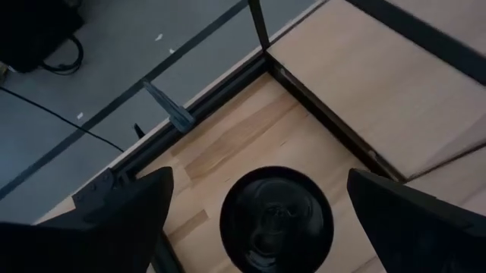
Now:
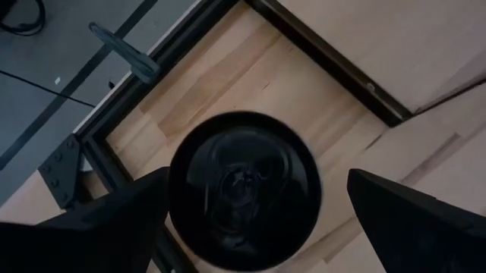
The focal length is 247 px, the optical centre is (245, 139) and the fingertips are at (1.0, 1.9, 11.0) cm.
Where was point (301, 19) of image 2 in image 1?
[315, 93]
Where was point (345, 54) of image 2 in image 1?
[350, 126]
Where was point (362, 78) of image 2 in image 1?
[365, 146]
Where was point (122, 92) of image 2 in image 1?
[158, 137]
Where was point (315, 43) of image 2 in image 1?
[327, 114]
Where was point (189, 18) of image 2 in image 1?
[225, 81]
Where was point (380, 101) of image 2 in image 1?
[380, 166]
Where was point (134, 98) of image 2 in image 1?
[168, 143]
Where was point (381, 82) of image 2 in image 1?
[381, 150]
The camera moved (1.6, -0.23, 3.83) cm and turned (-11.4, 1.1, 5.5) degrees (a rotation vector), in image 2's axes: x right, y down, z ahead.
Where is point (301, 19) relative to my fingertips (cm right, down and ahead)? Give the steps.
Match in image 1: (315, 93)
Lens distortion: small, but the point shifts too little to triangulate reliably
Depth by eye ~ 20.6 cm
Right of the camera ~ 4.8 cm
Down from the camera ~ -10.1 cm
Offset = (right, down, depth) - fingertips = (4.8, -10.1, 20.6) - (1.0, 1.9, 11.0) = (3.8, -12.0, 9.6) cm
Would closing now pinch that exact spot? no
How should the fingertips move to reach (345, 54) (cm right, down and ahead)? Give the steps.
Match in image 1: (350, 126)
Lens distortion: small
Corrected for the turn = (350, 126) rotated by (11.4, -1.1, -5.5) degrees = (344, 66)
Parallax in y = 66 - 54 = 12 px
Pixels from centre = 66 - 139 = -73 px
Depth = (focal length * move down - pixels from centre * move ahead) / parallax = (247 * (-0.23) - (-73) * 3.83) / 12 = (-56.81 - (-279.59)) / 12 = 222.78 / 12 = 18.6 cm
Right of the camera = (x - centre x) * depth / focal length = (345 - 245) * 18.6 / 247 = 7.5 cm
Down from the camera = (y - centre y) * depth / focal length = (54 - 139) * 18.6 / 247 = -6.4 cm
Offset = (right, down, depth) - fingertips = (7.5, -6.4, 18.6) - (1.0, 1.9, 11.0) = (6.5, -8.3, 7.6) cm
Would closing now pinch that exact spot? no
